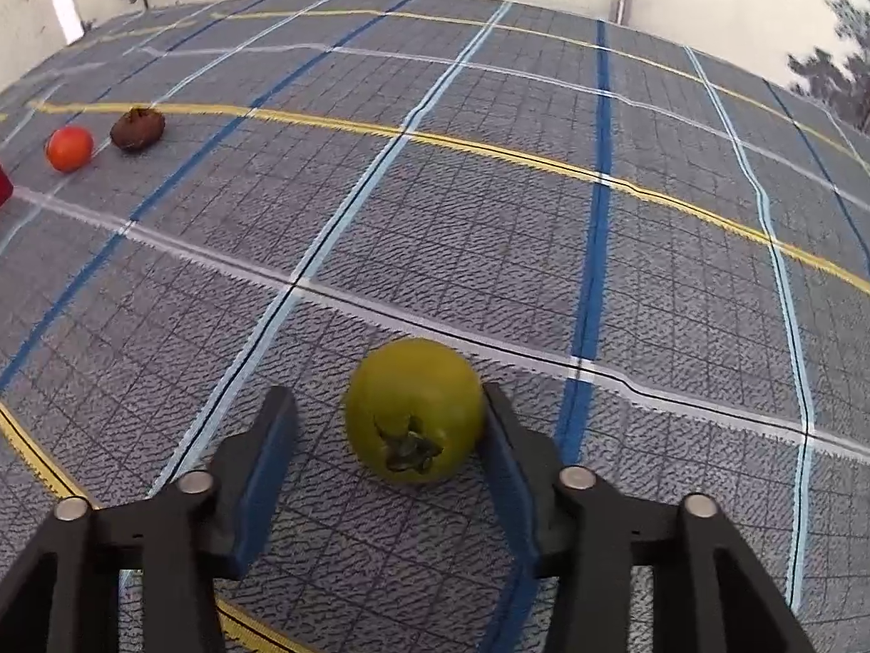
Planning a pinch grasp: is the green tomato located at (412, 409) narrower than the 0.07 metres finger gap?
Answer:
yes
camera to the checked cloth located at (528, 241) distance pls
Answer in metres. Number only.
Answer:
0.170
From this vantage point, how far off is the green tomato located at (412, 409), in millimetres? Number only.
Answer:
99
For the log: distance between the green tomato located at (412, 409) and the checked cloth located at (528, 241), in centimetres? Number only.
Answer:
9.9
